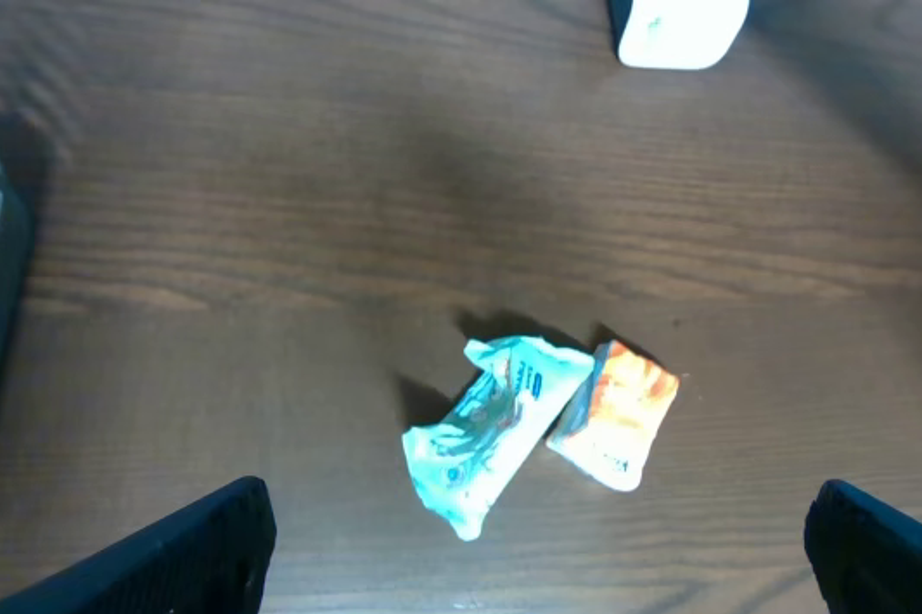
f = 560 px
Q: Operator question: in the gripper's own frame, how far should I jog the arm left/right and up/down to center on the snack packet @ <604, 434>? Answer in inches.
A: In the gripper frame, pointing the fingers straight at the snack packet @ <604, 434> calls for a shift of 1.5 in to the right and 5.1 in down.
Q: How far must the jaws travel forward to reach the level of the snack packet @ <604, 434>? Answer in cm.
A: The snack packet @ <604, 434> lies ahead of the gripper tips, along the gripper axis, by 18.3 cm.
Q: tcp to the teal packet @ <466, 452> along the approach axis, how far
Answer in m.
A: Ignoring sideways offset, the teal packet @ <466, 452> is ahead of the fingertips along the tool axis by 0.163 m.
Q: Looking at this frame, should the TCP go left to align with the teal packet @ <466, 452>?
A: yes
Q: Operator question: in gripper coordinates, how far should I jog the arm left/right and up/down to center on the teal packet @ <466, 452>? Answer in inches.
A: To center the teal packet @ <466, 452> on the tool axis, the gripper moves 1.5 in to the left and 4.9 in down.
